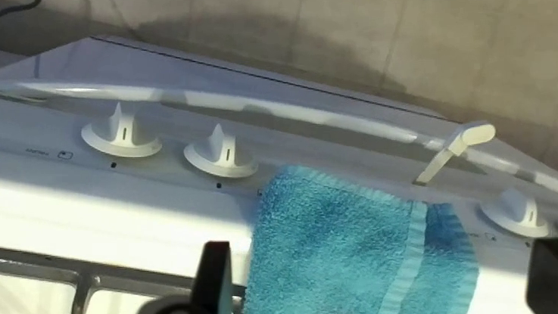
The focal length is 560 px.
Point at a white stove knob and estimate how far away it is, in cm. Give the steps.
Location: (218, 157)
Edges: (205, 171), (238, 144)
Size in the image = sqrt((238 - 205)^2 + (171 - 144)^2) = 43 px
True size ≈ 3.2 cm
Depth = focal length * true size / size in the image = 560 * 3.2 / 43 = 41.7 cm
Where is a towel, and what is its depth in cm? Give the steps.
Location: (363, 259)
Edges: (251, 258), (466, 312)
Size in the image = sqrt((466 - 251)^2 + (312 - 258)^2) = 222 px
True size ≈ 16.2 cm
Depth = focal length * true size / size in the image = 560 * 16.2 / 222 = 40.9 cm
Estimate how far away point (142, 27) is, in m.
1.240
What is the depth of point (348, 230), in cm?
37.6
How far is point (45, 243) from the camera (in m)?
0.367
